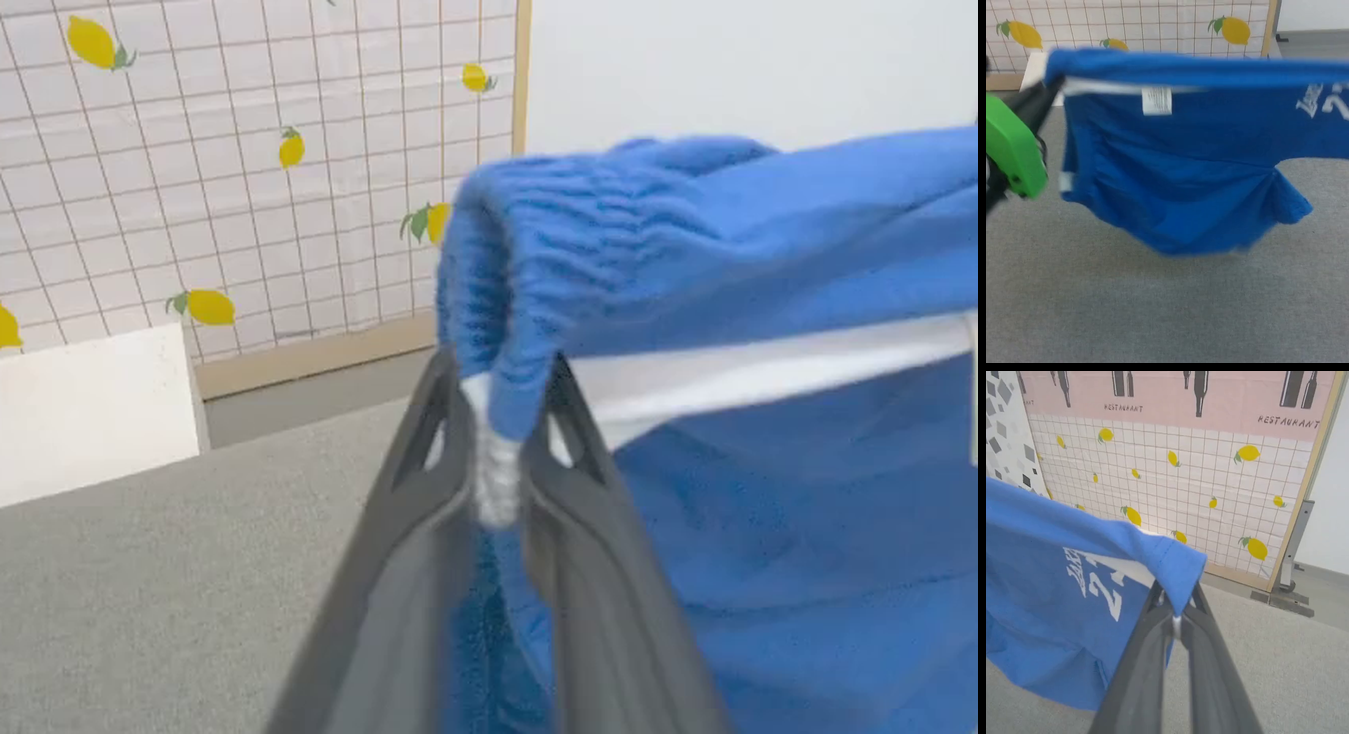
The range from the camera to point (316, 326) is 1.072 metres.
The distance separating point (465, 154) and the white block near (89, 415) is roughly 0.549 metres.
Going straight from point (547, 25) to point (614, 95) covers 0.186 metres.
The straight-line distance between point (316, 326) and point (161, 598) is 0.663 metres.
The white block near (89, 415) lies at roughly 0.856 metres from the camera.
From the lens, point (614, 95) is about 1.250 metres away.
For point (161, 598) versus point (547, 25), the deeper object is point (547, 25).
